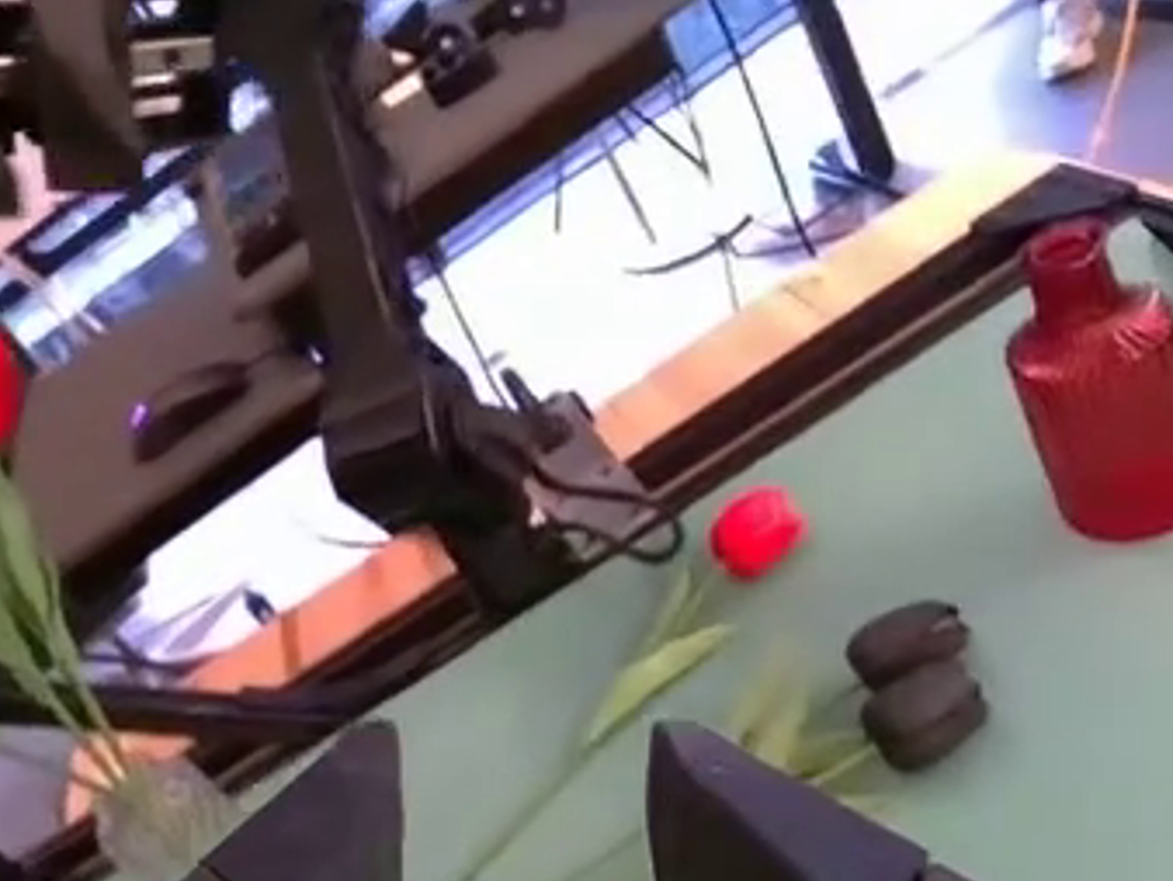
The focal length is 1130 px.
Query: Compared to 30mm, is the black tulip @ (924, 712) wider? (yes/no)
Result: Yes
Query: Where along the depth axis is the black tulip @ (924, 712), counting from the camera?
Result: 421mm
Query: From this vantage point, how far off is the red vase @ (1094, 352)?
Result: 411mm
